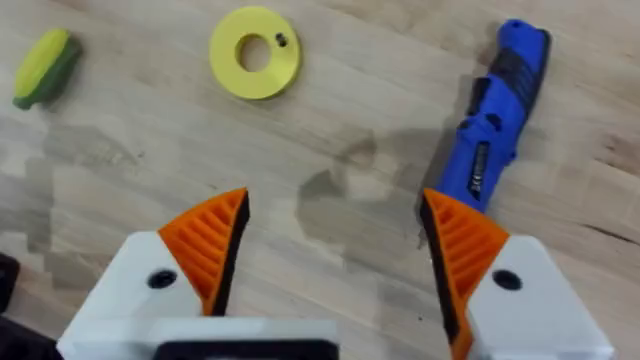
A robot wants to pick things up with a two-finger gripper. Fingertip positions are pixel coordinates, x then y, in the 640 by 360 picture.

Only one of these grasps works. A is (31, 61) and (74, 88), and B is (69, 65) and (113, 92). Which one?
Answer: A

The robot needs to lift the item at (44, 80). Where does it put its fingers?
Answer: [[39, 34], [65, 111]]

